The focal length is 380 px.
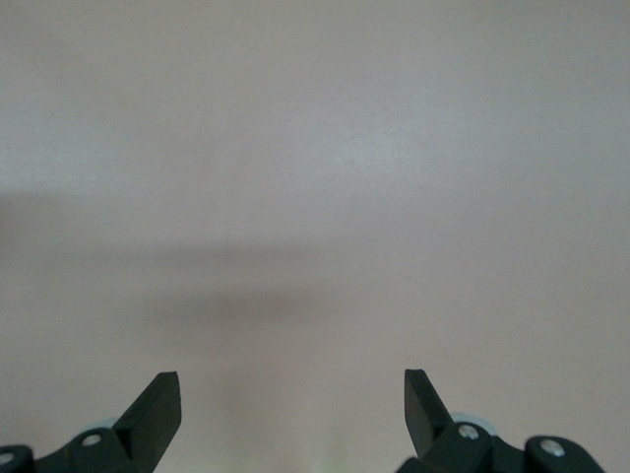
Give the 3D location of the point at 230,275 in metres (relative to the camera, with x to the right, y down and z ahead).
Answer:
(-0.144, 0.062, 0.633)

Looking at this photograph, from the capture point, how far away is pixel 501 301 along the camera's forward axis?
630 millimetres

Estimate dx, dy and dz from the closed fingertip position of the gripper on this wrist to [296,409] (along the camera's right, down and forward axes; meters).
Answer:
(-0.025, 0.239, 0.499)

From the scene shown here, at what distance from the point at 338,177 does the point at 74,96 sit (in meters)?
0.438

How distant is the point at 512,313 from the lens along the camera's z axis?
63.3cm

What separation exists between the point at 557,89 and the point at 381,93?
0.894 feet

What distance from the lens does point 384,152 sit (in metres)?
0.601

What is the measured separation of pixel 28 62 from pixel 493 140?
74.1 cm

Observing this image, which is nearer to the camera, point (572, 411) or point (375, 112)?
point (375, 112)

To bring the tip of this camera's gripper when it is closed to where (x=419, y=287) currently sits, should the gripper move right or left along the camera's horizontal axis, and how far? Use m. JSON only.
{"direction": "right", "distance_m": 0.180}

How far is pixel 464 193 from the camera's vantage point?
23.93 inches

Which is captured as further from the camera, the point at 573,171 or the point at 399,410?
the point at 399,410

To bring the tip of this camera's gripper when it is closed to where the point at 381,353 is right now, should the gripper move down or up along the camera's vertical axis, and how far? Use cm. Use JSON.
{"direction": "down", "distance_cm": 13.6}

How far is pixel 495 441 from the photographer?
10.3 cm

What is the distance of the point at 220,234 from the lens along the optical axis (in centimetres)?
62.4

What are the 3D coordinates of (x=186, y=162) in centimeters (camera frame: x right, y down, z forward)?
(-21.0, -12.2, 60.9)

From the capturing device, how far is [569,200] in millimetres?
606

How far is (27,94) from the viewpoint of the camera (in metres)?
0.599

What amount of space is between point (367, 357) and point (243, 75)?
50.1cm

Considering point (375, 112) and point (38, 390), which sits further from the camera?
point (38, 390)

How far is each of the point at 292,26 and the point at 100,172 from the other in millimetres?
384

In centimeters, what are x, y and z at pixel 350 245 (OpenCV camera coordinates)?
(5.4, 1.3, 62.2)

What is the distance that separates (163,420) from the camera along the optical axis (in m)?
0.136

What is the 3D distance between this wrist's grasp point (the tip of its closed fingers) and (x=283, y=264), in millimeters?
468

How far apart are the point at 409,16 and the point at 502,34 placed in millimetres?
144
